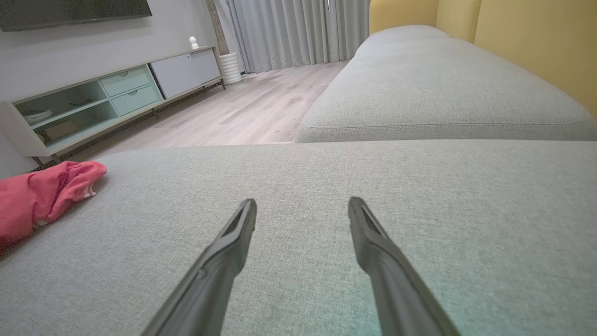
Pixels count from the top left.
Looking at point (161, 112) and point (75, 153), the one further back is point (161, 112).
Point (396, 136) has a depth from the camera of 0.44 m.
Seen from the camera, of point (499, 111) and point (77, 36) the further one is point (77, 36).
As far as I can tell, point (232, 66) is 2.95 m from the camera.
Point (135, 87) has a depth from the camera of 1.86 m.
